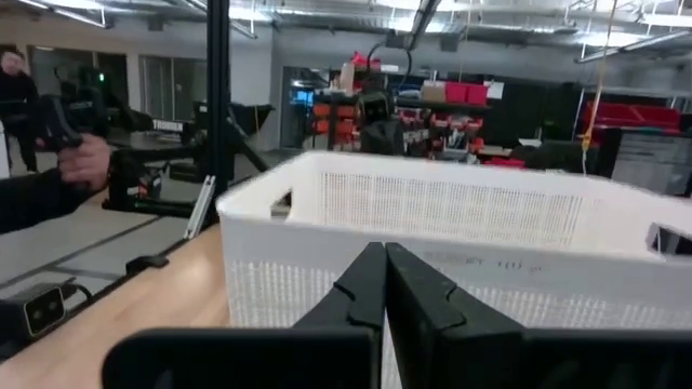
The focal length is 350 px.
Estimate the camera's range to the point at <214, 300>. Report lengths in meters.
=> 0.477
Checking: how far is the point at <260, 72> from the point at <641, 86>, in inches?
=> 165.5
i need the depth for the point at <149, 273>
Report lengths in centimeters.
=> 53.0
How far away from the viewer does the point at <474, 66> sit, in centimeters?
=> 376.0
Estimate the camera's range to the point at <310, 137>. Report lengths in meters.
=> 2.557
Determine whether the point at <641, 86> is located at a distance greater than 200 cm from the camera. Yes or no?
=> yes
